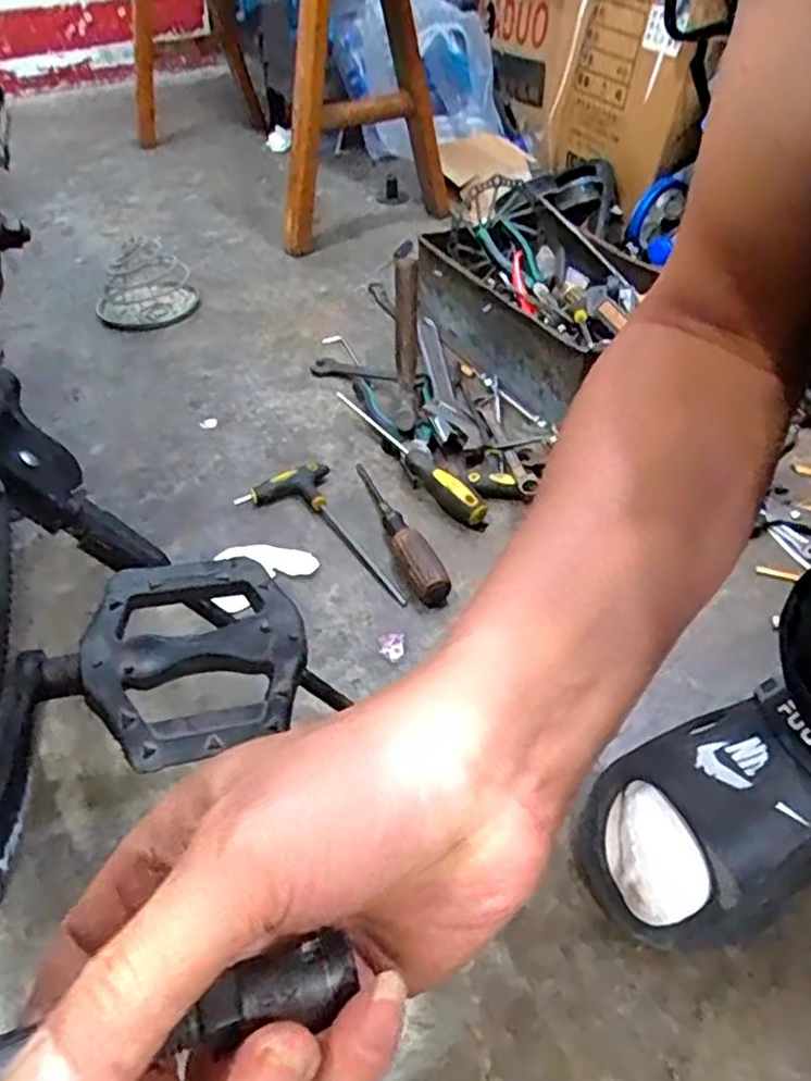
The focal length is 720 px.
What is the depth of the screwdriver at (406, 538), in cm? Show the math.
Opposite edges: (356, 466), (445, 605)
True size parallel to the image plane ≈ 15.5 cm
Size in pixels = √((445 - 356)² + (605 - 466)²) = 165 px
Distance = focal length · true size / size in pixels = 720 · 15.5 / 165 = 67.6 cm
